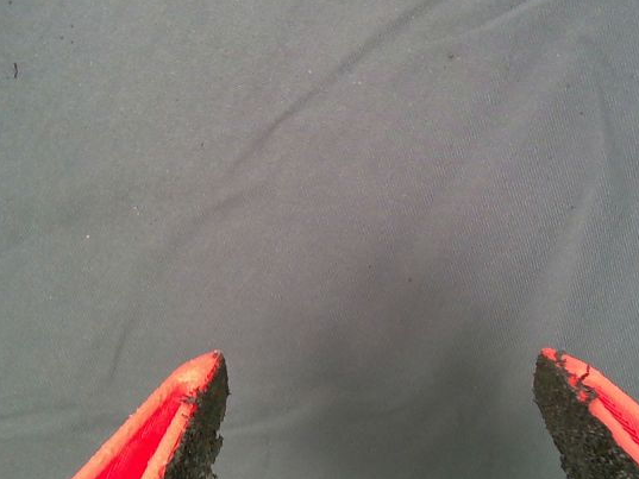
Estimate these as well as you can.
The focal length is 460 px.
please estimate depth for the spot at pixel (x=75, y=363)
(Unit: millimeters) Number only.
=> 202
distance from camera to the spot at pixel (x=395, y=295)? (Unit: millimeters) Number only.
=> 198
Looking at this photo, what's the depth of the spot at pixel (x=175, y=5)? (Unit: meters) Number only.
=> 0.184
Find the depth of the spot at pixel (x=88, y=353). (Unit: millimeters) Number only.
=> 201
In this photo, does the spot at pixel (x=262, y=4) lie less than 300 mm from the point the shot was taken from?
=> Yes.
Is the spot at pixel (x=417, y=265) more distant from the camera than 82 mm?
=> Yes.
